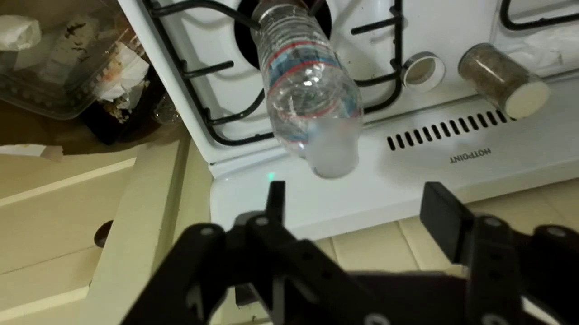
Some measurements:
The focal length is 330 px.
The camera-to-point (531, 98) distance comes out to 308 mm.
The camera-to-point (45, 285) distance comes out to 645 mm.
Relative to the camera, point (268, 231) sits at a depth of 114 mm.
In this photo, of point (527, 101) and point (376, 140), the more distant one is point (376, 140).
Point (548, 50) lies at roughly 377 mm from the camera.
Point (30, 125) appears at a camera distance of 488 mm.
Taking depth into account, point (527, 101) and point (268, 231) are 311 mm apart.
